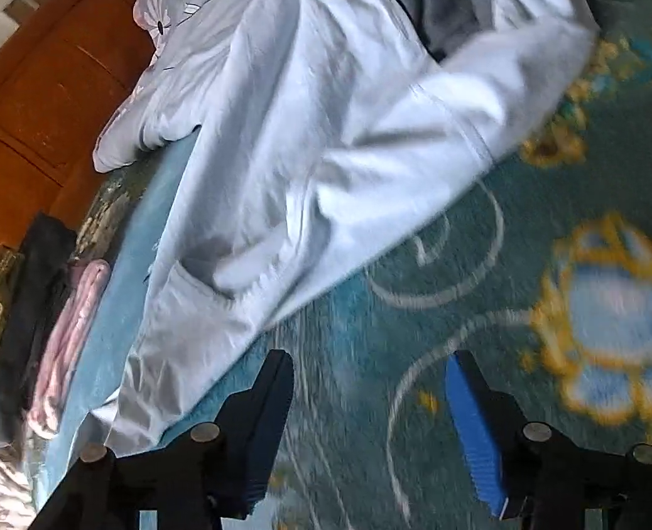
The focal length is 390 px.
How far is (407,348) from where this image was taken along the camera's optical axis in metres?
0.18

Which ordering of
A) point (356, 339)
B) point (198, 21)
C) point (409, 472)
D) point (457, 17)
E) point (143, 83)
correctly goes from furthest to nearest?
1. point (143, 83)
2. point (198, 21)
3. point (457, 17)
4. point (356, 339)
5. point (409, 472)

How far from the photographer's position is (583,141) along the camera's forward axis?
16.2 cm

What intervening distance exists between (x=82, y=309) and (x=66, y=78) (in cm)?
85.0

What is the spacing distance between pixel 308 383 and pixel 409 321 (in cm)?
6.7

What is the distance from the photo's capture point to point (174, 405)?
0.24 m

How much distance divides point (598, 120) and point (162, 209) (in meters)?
0.55

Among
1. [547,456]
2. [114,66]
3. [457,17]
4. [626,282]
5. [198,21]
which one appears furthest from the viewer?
[114,66]

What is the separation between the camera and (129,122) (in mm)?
734

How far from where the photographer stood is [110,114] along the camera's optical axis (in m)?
1.03

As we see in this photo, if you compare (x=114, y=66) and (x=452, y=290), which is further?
(x=114, y=66)

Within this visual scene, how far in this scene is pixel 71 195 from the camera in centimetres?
96.3

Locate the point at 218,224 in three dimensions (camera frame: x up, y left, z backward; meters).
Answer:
(0.032, 0.086, -0.299)

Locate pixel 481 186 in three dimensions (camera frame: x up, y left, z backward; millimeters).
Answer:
(43, -84, -195)

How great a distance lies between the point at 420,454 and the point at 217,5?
860 mm

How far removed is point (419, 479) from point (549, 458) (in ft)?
0.32

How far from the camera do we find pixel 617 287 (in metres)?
0.12

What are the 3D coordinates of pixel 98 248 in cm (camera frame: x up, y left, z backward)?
(3.2, 48.1, -71.3)

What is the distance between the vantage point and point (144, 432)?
0.24 m

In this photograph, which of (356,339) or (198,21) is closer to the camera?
(356,339)

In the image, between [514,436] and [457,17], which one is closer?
[514,436]

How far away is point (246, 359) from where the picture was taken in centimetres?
25.0

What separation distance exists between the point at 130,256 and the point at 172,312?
1.133 ft
